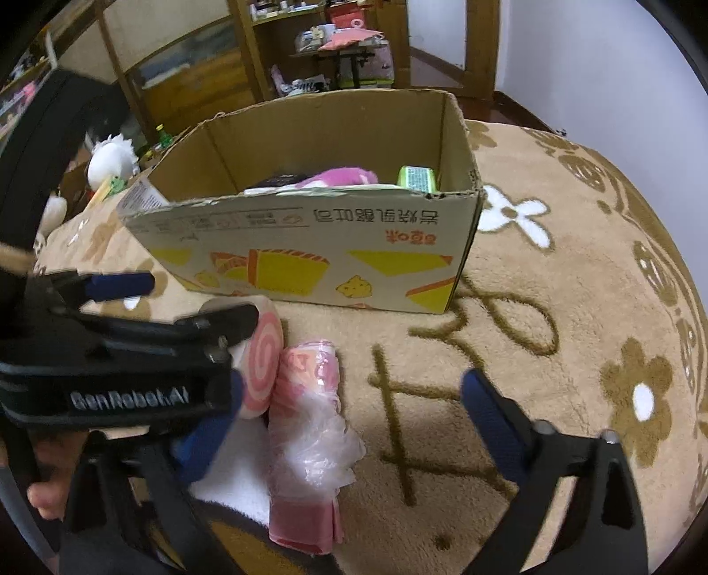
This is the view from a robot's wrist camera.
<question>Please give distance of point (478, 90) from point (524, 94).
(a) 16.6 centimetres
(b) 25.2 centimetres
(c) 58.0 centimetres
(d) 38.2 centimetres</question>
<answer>(d) 38.2 centimetres</answer>
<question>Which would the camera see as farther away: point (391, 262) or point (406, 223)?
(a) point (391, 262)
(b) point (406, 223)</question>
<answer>(a) point (391, 262)</answer>
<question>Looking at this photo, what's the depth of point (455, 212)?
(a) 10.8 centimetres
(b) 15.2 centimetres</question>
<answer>(a) 10.8 centimetres</answer>
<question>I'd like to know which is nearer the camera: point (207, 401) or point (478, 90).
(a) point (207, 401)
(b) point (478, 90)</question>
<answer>(a) point (207, 401)</answer>
